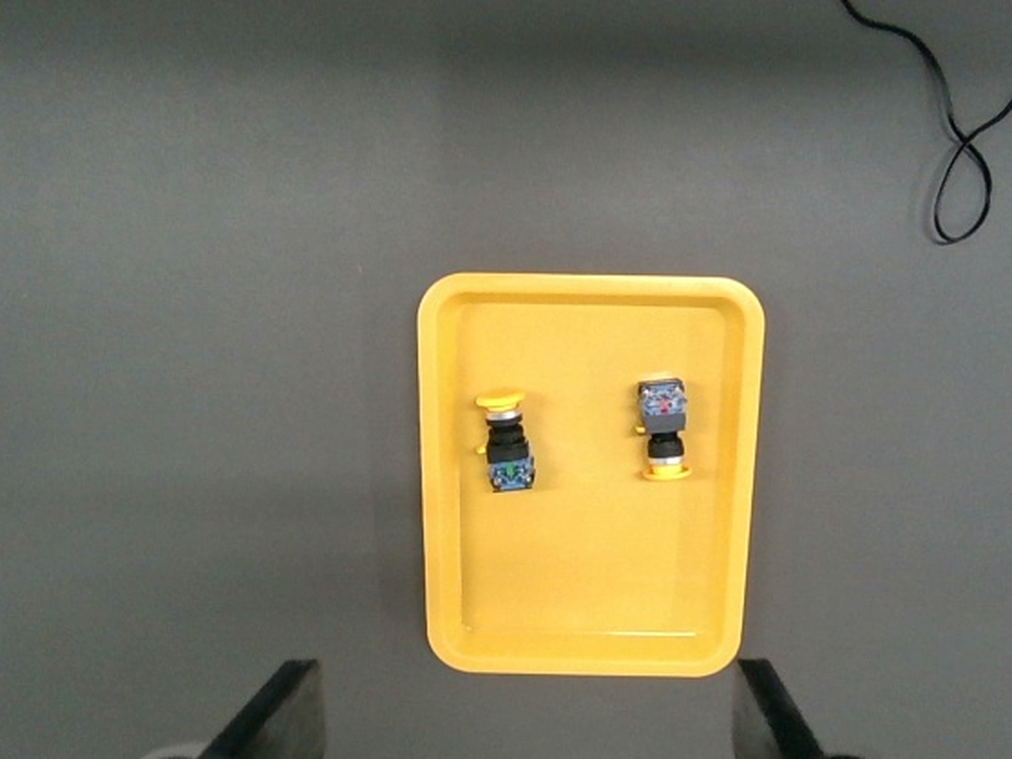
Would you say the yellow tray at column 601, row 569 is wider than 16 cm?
yes
